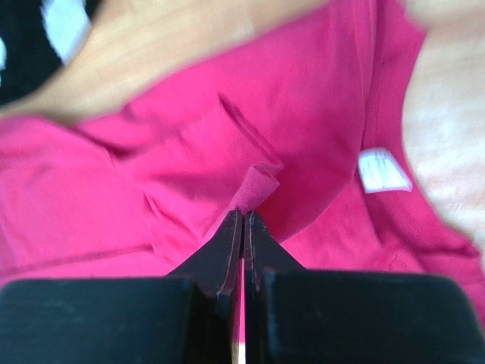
how far apart the pink cloth at (95, 200) and the white label at (384, 177)
Give it in cm. Round it. Answer in JSON. -> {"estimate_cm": 28}
Set the gripper width for the white label at (384, 177): how wide is it? Give it in cm. Round it. Answer in JSON. -> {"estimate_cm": 3}
